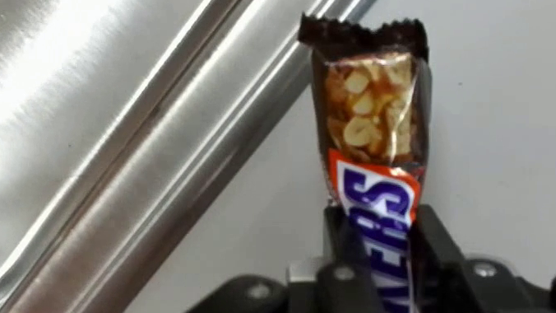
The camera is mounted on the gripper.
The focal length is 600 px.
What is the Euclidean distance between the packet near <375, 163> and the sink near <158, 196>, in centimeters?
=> Approx. 8.8 centimeters
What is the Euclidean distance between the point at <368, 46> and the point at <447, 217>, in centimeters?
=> Approx. 7.3 centimeters
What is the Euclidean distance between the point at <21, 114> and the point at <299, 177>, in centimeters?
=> Approx. 20.1 centimeters
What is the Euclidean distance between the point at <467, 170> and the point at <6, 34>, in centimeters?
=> Approx. 26.3 centimeters
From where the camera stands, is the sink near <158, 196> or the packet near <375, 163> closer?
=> The packet
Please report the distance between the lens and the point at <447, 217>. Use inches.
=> Approx. 7.8 inches
